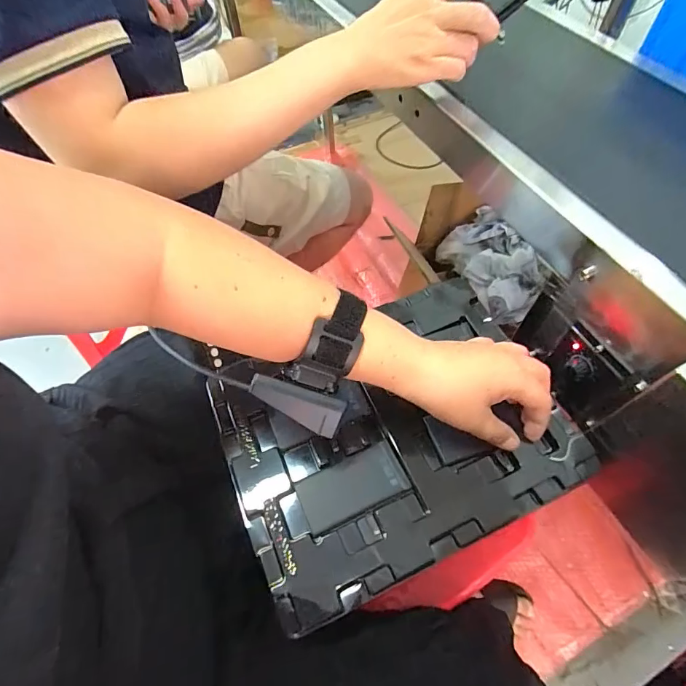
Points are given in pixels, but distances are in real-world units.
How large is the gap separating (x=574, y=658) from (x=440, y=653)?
70.2 centimetres

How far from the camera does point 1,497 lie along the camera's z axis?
15.3 centimetres

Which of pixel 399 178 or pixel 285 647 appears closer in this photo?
pixel 285 647

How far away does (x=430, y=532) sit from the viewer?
311 mm

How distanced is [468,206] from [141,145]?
70.9 cm

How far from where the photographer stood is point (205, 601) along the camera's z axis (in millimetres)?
311

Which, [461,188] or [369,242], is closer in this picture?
[461,188]

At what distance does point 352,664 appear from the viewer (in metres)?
0.320

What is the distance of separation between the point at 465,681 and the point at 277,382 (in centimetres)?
27.1

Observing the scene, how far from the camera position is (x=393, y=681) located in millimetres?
312

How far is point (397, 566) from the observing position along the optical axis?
29.9cm

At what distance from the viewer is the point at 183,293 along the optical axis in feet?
0.784

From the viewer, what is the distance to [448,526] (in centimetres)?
31.3

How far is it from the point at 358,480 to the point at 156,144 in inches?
13.81

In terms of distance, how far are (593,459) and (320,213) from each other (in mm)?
617

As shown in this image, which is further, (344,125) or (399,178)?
(344,125)

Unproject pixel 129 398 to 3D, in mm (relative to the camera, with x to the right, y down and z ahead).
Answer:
(-206, 54, 395)

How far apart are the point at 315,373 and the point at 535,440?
19.9 cm

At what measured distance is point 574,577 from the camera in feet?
2.763

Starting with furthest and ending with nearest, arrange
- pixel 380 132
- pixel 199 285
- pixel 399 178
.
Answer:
pixel 380 132 → pixel 399 178 → pixel 199 285

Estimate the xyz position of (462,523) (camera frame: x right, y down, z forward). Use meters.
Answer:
(0.092, 0.139, 0.314)

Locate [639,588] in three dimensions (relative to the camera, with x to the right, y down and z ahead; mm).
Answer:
(606, 500, 832)

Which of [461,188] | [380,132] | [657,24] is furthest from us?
[380,132]
